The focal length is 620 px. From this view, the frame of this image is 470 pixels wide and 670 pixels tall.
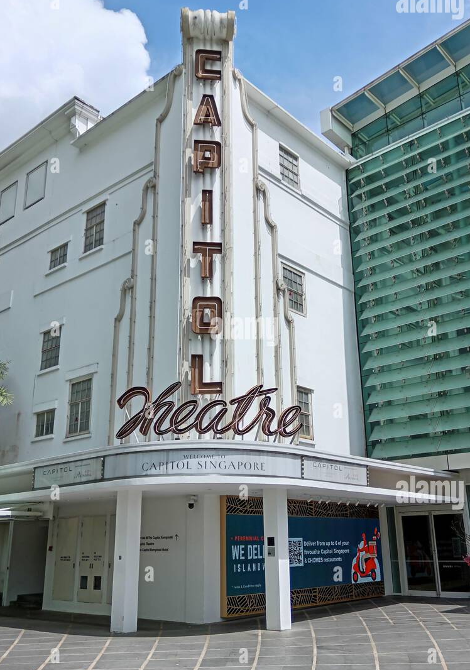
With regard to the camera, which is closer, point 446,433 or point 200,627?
point 200,627

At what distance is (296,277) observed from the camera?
20.5 meters

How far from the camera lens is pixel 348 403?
21.5 meters

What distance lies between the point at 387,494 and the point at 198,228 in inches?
357

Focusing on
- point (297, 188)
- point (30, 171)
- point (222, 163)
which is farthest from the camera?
point (30, 171)

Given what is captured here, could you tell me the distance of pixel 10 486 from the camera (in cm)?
1866

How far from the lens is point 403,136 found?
24439 millimetres

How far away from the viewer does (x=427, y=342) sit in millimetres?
20966

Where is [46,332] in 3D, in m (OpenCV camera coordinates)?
(-6.71, -0.09, 22.08)

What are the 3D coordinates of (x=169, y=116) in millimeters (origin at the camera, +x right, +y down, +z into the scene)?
(-1989, -6685, 19185)

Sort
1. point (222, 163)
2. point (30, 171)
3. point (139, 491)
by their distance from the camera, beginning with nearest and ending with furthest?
point (139, 491), point (222, 163), point (30, 171)

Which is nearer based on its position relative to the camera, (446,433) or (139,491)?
(139,491)

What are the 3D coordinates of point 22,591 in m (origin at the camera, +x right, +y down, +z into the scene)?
(-7.34, 8.86, 21.09)

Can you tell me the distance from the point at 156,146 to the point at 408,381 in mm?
11406

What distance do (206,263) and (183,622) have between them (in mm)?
9177

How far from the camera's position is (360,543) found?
19.9m

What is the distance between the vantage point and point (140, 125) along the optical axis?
68.2 feet

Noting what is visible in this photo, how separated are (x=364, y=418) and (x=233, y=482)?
34.3 feet

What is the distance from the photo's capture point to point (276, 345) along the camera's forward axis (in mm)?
17938

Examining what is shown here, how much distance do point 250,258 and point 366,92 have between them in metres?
11.0

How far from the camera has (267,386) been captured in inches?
687

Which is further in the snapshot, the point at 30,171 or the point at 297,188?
the point at 30,171

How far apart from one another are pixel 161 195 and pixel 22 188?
416 inches
